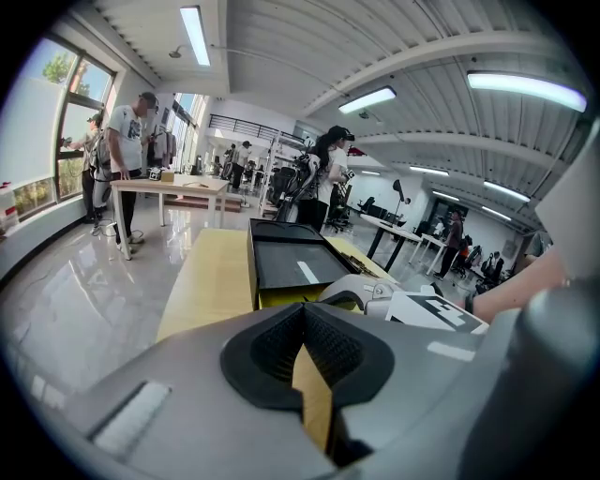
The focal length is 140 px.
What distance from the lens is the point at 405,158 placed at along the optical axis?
17119mm

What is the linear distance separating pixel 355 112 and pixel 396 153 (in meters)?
9.624

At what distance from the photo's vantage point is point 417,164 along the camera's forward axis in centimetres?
1720.8

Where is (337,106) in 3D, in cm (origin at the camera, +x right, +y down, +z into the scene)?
(318.7, -1287.4, 1089.0)

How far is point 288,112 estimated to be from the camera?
13031 millimetres

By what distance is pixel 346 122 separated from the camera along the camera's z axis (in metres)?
13.531

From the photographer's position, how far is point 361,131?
14.850 m

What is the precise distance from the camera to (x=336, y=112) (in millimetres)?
11947

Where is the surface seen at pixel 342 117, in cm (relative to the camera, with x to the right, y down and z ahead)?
(408.9, -1317.6, 1271.5)

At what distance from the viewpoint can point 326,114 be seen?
1282.3cm

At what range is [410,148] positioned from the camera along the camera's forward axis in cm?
1392.6

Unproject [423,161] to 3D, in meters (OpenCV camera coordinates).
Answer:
(17.084, -10.885, 15.635)

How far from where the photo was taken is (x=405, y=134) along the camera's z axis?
38.289 ft
